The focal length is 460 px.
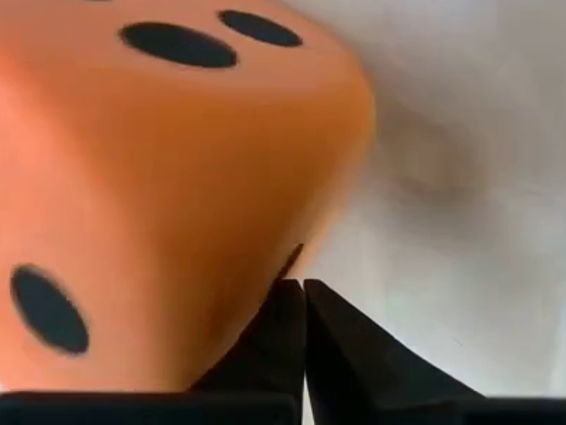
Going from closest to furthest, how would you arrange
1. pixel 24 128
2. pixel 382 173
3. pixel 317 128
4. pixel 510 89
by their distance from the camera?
pixel 24 128 → pixel 317 128 → pixel 510 89 → pixel 382 173

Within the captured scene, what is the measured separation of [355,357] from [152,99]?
5.1cm

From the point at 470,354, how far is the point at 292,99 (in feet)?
0.350

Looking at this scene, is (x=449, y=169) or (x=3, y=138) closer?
(x=3, y=138)

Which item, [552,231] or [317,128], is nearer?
[317,128]

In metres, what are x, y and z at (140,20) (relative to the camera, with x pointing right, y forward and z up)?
(-0.028, 0.089, 0.038)

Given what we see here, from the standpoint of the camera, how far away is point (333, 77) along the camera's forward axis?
0.342 ft

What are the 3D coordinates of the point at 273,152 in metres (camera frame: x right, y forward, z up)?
(-0.002, 0.082, 0.011)

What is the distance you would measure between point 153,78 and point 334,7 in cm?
6.4

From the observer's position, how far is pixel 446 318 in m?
0.146

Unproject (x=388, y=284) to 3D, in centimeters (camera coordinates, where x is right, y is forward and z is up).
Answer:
(3.3, 14.8, -2.3)

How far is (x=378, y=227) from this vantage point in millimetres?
141

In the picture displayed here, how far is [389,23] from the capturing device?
0.381ft

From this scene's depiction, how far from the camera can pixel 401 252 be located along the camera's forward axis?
5.59 inches

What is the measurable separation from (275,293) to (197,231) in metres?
0.029

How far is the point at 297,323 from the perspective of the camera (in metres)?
0.082

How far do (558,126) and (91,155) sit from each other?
0.105m

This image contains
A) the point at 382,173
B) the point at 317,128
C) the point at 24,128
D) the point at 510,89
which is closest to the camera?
the point at 24,128

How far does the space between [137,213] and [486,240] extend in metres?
0.101

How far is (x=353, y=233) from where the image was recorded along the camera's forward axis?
5.72 inches

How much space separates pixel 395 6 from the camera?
11.4cm

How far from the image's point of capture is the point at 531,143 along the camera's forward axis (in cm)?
11.6
